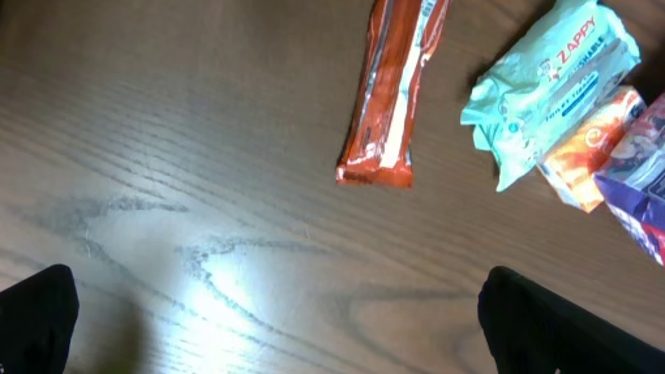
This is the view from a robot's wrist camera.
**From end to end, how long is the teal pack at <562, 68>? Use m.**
Around 0.112m

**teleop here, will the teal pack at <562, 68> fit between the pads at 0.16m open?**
Yes

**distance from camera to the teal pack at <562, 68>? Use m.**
Around 0.254m

